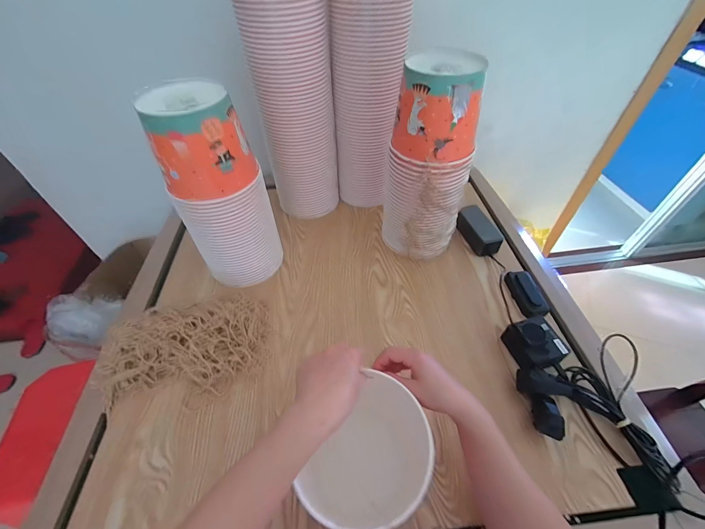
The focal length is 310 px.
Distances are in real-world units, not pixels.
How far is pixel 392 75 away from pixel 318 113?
168mm

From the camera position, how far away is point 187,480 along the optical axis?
43.3 centimetres

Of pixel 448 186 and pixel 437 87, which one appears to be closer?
pixel 437 87

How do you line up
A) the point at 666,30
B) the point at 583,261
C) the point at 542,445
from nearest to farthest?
the point at 542,445
the point at 666,30
the point at 583,261

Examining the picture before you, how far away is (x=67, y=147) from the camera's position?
0.938 meters

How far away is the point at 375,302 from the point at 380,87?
1.475 ft

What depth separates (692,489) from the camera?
2.197ft

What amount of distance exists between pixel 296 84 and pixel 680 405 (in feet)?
4.077

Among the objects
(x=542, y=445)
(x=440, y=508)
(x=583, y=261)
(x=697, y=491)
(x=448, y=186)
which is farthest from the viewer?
(x=583, y=261)

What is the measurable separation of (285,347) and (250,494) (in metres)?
0.299

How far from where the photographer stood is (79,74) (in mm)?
898

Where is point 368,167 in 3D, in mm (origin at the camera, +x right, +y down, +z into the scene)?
(40, -241, 760)

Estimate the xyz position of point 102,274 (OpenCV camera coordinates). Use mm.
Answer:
(-812, 32, 993)

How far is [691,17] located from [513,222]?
0.747 meters

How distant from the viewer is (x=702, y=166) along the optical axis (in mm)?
1389

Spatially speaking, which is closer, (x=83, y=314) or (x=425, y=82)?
(x=425, y=82)

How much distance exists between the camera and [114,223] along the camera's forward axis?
1.085m

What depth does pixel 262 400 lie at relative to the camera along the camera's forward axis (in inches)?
19.92

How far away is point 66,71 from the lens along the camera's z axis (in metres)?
0.877

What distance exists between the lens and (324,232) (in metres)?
0.759

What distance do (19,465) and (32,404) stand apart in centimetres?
12.2

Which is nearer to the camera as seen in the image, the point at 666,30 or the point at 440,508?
the point at 440,508

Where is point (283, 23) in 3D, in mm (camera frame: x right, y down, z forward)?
(-117, -408, 518)
